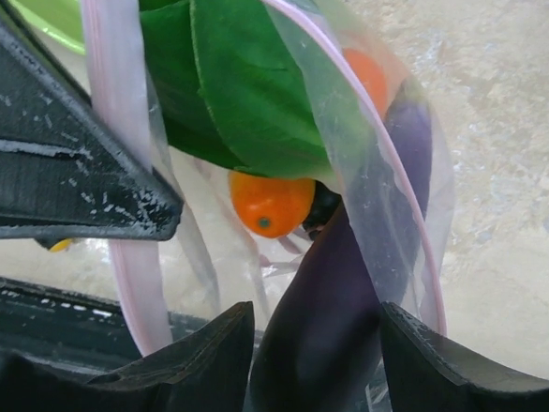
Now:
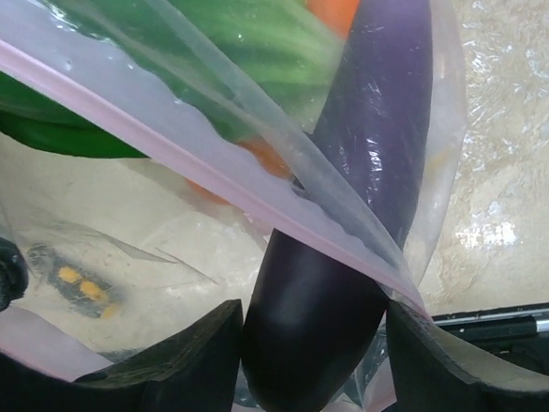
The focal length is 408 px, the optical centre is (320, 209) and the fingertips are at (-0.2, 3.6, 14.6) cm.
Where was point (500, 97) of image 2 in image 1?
[463, 200]
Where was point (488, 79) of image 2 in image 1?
[459, 183]
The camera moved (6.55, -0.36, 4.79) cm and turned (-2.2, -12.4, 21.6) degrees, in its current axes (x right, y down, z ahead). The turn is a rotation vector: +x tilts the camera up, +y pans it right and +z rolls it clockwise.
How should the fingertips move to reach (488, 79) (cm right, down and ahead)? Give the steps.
Same point in image 1: (459, 183)
Lens distortion: small
Without the rotation = (459, 183) rotated by (2.2, 12.4, -21.6) degrees = (541, 92)
Shift in x = 541 - 488 = 53 px
Pixels from centre = 541 - 320 = 221 px
Depth = (focal length × move right - pixels from centre × move ahead) / shift = (408 × 6.55 - 221 × 4.79) / 53 = (2672.4 - 1058.59) / 53 = 1613.81 / 53 = 30.4 cm
Right of the camera = (x - centre x) × depth / focal length = (488 - 320) × 30.4 / 408 = 12.5 cm
Down from the camera = (y - centre y) × depth / focal length = (79 - 209) × 30.4 / 408 = -9.7 cm
Offset = (right, down, depth) - fingertips = (12.5, -9.7, 30.4) - (-0.2, 3.6, 14.6) = (12.7, -13.3, 15.8) cm
Is that point where the fingertips would close? no
